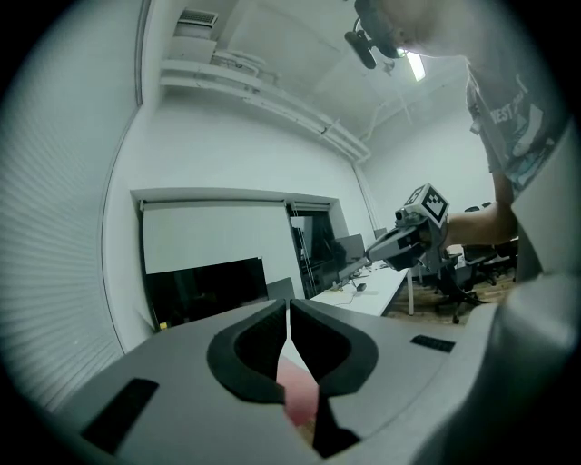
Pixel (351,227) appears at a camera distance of 1.88 meters.
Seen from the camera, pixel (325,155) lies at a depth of 2.06 meters.
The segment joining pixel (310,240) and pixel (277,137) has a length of 1.36 meters.
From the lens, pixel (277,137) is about 1.50 meters away.
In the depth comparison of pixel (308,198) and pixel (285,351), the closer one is pixel (285,351).
